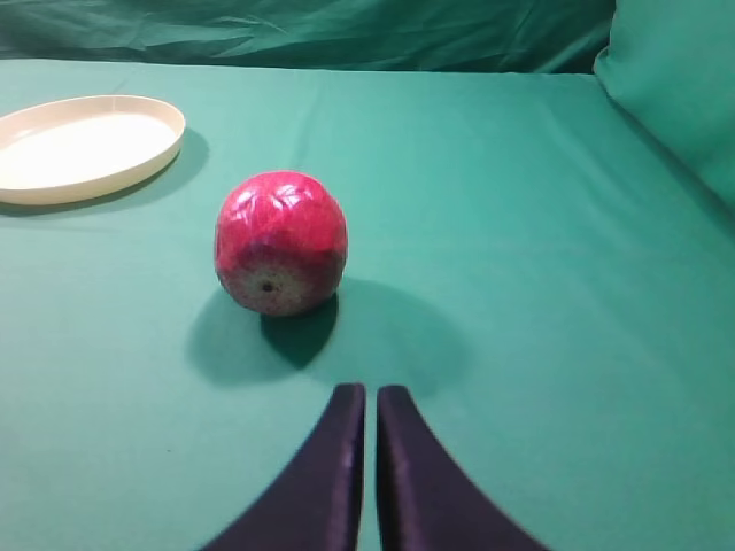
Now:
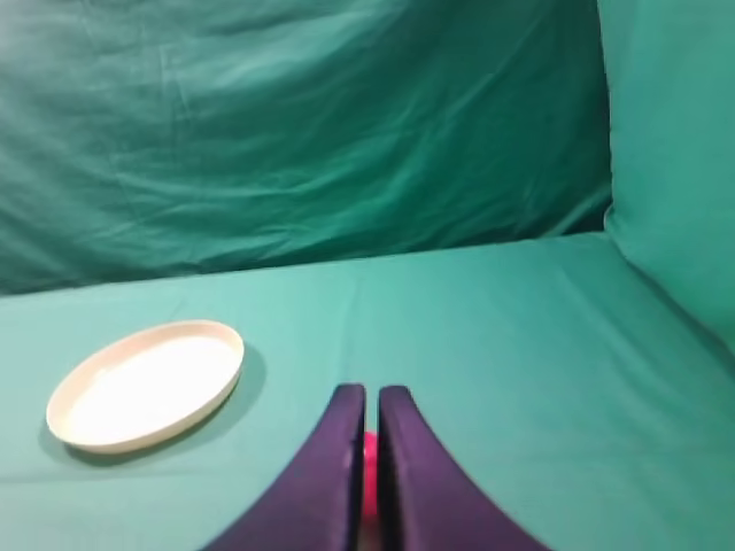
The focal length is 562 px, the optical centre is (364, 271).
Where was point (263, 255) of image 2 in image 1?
[221, 52]
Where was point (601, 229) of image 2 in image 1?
[590, 72]
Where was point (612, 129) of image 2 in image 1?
out of view
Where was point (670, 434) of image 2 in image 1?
[626, 245]
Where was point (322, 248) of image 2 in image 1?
[287, 53]
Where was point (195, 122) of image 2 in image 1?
out of view
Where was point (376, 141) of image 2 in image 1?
out of view
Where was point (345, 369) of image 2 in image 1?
[296, 161]
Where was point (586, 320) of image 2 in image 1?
[559, 146]
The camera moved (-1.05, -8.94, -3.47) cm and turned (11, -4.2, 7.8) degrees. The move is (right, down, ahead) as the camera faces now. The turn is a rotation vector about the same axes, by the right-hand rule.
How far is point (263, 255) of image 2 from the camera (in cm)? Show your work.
Same point in image 1: (221, 52)
Lens distortion: small
With the camera's turn undone = (221, 52) rotated by (-11, 4.2, -7.8) degrees = (251, 188)
Shift in y = 188 − 255 = -67 px
Pixels from centre = 188 − 271 = -83 px
Depth = (focal length × move down − pixels from centre × move ahead) / shift = (562 × (-8.94) − (-83) × (-3.47)) / (-67) = (-5024.28 − 288.01) / (-67) = -5312.29 / (-67) = 79.3 cm
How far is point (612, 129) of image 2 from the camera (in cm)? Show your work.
Same point in image 1: out of view, so can't triangulate
Depth by eye ≈ 63.3 cm
